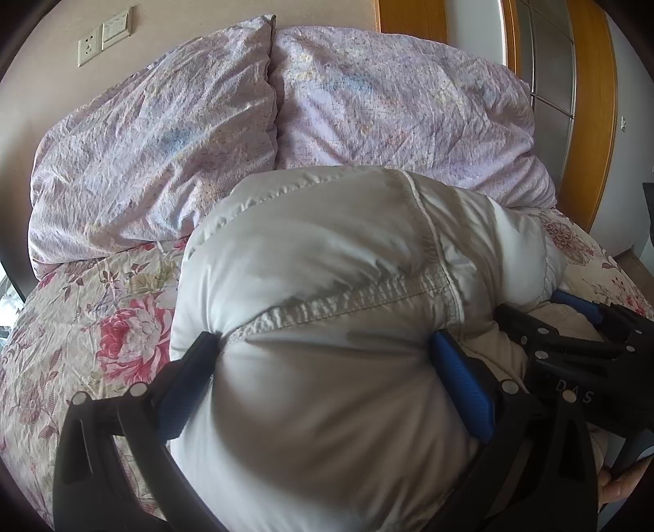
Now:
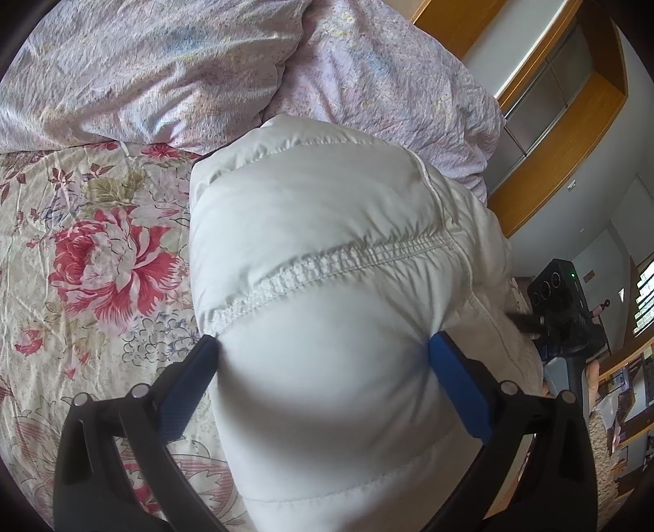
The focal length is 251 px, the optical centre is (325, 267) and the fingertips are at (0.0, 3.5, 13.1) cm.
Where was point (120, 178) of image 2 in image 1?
[154, 272]
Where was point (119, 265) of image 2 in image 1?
[146, 343]
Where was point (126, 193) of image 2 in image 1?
[157, 284]
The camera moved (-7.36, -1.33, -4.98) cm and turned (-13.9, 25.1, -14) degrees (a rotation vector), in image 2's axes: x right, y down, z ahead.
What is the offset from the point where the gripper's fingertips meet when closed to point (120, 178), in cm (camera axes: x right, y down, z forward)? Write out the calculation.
Same point in image 1: (154, 272)
Lens distortion: noticeable, but triangulation still works here
Corrected for the turn = (154, 272) rotated by (13.9, -25.1, 14) degrees = (-105, 99)
Shift in x = -105 − 120 = -225 px
Pixels from centre = -105 − 325 = -430 px
Depth = (focal length × move right − pixels from centre × move ahead) / shift = (251 × (-7.36) − (-430) × (-4.98)) / (-225) = (-1847.36 − 2141.4) / (-225) = -3988.76 / (-225) = 17.7 cm
Right of the camera ≈ -20.6 cm
Down from the camera ≈ -8.9 cm
From the fingertips = (right, down, depth) − fingertips = (-20.6, -8.9, 17.7) − (0.0, 3.5, 13.1) = (-20.6, -12.4, 4.6) cm
Between the fingers? no
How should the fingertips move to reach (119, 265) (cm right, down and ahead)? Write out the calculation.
Same point in image 1: (146, 343)
Lens distortion: too large to triangulate
Depth by eye ≈ 14.7 cm
Right of the camera ≈ -16.1 cm
Down from the camera ≈ -0.1 cm
From the fingertips = (right, down, depth) − fingertips = (-16.1, -0.1, 14.7) − (0.0, 3.5, 13.1) = (-16.1, -3.6, 1.6) cm
Between the fingers? no
